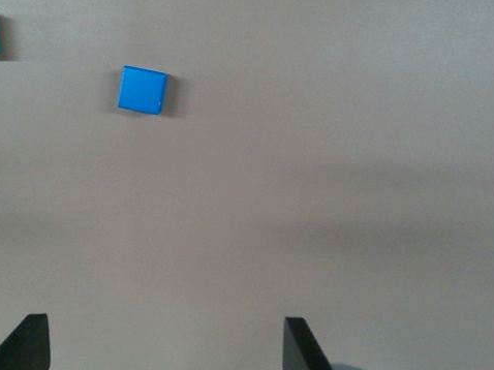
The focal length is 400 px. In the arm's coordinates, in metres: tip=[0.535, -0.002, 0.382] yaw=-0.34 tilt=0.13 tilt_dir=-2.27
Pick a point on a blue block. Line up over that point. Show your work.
Blue block: at (143, 91)
Going straight down, the gripper lands at: (198, 159)
Gap right in the picture: about -0.064 m
Gap up in the picture: about 0.090 m
Picture right, in the arm's axes = (cos(yaw), sin(yaw)) = (cos(-0.34), sin(-0.34)) = (0.943, -0.333)
Picture up, in the arm's axes = (-sin(yaw), cos(yaw)) = (0.333, 0.943)
Move = gap right * picture right + gap up * picture up = -0.064 * (0.943, -0.333) + 0.090 * (0.333, 0.943) = (-0.030, 0.106) m
Target = tip + move = (0.535, -0.002) + (-0.030, 0.106) = (0.505, 0.104) m
Length of the move = sqrt((-0.030)^2 + 0.106^2) = 0.110 m
Already lined up (within 0.02 m)? 0.110 >= 0.02, so no
